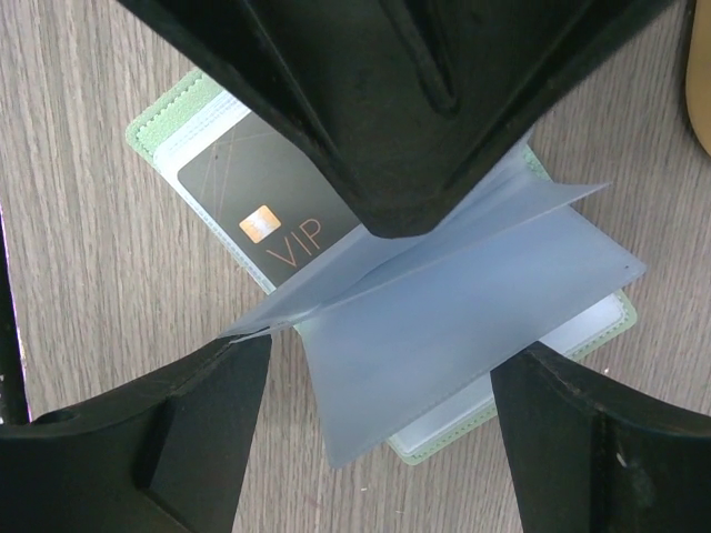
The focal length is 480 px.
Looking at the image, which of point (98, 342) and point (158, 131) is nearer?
point (158, 131)

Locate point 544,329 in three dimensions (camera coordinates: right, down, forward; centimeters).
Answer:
(4.9, 1.6, 12.2)

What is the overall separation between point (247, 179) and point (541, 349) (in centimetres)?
9.7

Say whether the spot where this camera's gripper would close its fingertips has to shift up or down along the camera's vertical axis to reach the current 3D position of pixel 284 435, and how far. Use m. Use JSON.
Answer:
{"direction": "down", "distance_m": 0.048}

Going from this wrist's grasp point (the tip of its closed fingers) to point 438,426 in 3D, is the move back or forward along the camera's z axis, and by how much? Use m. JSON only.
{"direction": "forward", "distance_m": 0.029}

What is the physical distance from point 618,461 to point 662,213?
0.133 metres

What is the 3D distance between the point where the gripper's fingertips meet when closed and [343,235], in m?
0.032

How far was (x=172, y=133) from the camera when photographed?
0.148 m

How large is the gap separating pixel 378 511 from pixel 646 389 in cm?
12.3

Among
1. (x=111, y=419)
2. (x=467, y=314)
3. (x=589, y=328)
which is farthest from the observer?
(x=589, y=328)

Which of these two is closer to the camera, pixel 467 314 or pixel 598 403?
pixel 598 403

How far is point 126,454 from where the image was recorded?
0.071 metres

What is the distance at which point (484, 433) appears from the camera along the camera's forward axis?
0.192 metres

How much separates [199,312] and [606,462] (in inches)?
5.77

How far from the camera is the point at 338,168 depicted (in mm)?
80

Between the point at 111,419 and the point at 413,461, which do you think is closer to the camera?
the point at 111,419

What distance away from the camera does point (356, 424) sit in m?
0.126

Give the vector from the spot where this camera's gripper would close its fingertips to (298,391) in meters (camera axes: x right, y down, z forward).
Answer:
(-0.028, 0.029, 0.040)

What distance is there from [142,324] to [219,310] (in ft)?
0.096

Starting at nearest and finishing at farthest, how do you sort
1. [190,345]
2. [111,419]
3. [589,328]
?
[111,419]
[589,328]
[190,345]

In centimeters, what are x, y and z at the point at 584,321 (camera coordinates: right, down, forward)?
(7.9, 1.9, 15.9)

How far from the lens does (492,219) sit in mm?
149

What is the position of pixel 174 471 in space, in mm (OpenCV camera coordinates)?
(-32, 36, 86)

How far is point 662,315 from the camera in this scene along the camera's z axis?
0.580ft

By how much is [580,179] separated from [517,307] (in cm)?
6.4

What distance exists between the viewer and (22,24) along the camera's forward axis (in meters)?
0.155

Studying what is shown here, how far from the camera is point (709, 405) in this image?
18.7 centimetres
